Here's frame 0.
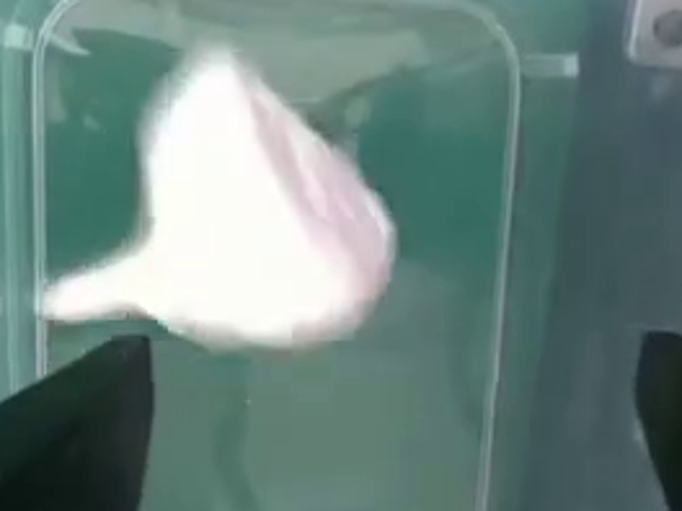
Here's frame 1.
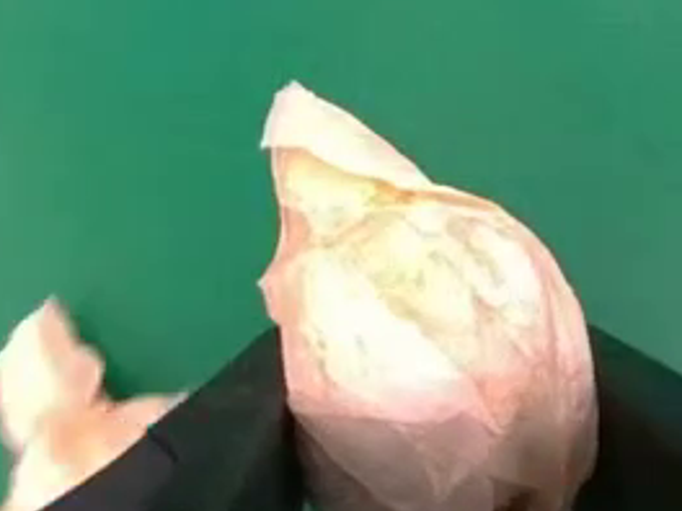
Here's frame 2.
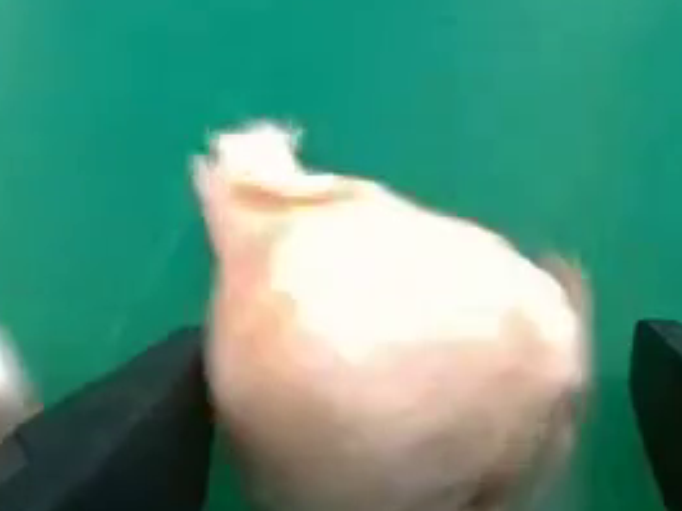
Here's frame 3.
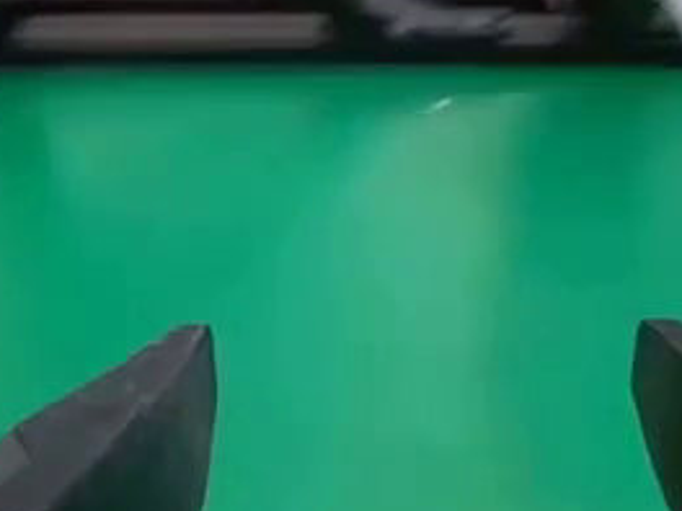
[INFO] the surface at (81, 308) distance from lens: 14.4 inches
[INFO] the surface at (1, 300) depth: 14.6 inches
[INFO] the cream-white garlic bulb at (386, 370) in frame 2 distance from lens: 3.5 inches
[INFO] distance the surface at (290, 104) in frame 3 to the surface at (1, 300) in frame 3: 7.2 inches
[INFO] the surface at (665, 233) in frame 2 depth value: 5.3 inches
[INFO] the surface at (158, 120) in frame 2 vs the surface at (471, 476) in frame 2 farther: the surface at (158, 120) in frame 2
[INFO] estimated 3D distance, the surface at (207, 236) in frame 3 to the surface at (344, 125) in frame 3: 4.1 inches
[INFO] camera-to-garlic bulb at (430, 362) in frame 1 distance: 3.4 inches
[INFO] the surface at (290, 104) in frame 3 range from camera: 18.1 inches
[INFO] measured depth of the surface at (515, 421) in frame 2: 3.6 inches
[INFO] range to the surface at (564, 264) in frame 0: 9.0 inches
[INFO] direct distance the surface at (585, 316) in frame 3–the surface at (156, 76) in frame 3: 10.8 inches
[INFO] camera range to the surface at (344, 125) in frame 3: 17.6 inches
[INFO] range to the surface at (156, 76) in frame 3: 18.8 inches
